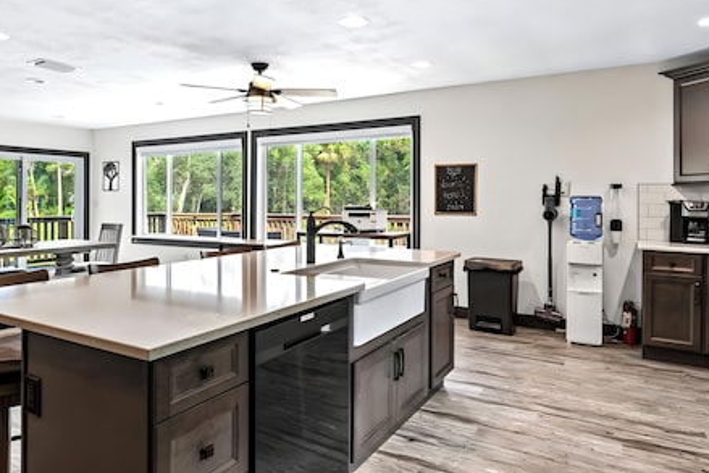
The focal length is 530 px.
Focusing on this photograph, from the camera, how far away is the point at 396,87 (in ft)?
18.9

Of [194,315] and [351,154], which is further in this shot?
[351,154]

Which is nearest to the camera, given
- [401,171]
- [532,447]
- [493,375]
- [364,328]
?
[364,328]

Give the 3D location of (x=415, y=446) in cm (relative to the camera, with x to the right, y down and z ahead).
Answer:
(32, 111, 290)

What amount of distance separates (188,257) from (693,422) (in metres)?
6.64

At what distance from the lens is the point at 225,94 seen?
20.1 ft

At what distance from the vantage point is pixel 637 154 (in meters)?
4.95

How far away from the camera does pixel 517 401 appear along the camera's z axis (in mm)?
3565

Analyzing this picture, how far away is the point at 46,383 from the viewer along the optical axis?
161 centimetres

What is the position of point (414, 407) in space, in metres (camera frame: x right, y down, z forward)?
(0.33, 0.97, 3.11)

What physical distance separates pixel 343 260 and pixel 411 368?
0.76 meters

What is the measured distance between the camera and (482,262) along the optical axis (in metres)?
5.36

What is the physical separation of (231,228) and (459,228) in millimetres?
3636

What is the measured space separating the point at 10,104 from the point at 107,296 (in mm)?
5754

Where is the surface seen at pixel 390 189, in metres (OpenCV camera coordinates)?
(0.43, -0.59, 6.54)

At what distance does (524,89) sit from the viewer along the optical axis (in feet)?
17.7

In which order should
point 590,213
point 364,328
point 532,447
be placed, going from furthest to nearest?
point 590,213
point 532,447
point 364,328

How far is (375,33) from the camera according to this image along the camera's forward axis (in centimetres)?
381

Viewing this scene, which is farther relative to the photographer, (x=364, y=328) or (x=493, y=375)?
(x=493, y=375)

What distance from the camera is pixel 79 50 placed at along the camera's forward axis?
13.4ft

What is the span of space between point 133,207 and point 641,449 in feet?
25.6

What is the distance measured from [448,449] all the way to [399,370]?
1.58 ft

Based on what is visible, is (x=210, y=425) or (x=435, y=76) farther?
(x=435, y=76)
